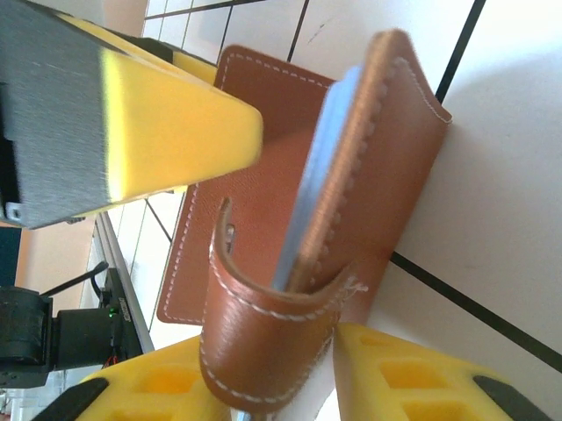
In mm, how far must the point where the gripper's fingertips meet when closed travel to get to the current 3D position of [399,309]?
48

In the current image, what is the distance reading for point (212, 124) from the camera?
0.087m

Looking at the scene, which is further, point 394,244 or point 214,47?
point 214,47

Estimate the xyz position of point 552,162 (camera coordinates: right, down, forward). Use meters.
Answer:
(0.071, -0.013, 0.089)

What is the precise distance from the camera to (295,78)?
11.4cm

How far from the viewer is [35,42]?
0.079 m

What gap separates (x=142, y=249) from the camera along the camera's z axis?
38.1 cm

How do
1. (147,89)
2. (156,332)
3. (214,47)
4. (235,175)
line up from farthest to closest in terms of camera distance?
(156,332), (214,47), (235,175), (147,89)

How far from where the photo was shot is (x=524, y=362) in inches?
3.54

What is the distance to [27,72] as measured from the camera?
82mm

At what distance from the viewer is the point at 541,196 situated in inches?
3.57

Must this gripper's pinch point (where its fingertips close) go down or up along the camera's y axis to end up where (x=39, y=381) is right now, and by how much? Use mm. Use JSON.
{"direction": "down", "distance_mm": 130}

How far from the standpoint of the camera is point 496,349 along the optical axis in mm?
95

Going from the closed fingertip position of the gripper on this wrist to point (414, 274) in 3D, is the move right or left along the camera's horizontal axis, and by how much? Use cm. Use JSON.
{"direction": "right", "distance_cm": 4.3}

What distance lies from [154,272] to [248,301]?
0.318 m

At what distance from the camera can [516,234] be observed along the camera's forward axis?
0.309 ft

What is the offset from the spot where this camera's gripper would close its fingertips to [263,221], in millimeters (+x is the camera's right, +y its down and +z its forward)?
(-8, -32, 29)

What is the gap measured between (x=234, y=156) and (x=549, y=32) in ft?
0.299

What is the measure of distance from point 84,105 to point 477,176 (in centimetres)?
10.9

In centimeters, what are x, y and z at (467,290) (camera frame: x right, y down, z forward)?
(5.6, 2.3, 10.3)

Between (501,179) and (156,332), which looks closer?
(501,179)

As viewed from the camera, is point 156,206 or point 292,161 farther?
point 156,206

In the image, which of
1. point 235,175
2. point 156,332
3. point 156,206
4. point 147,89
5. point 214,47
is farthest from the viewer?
point 156,206

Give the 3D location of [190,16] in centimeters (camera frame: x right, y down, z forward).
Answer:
(-8.6, -19.1, 33.1)

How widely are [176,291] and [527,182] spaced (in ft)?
0.372

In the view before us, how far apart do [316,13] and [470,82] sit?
0.324ft

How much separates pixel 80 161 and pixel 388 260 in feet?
0.326
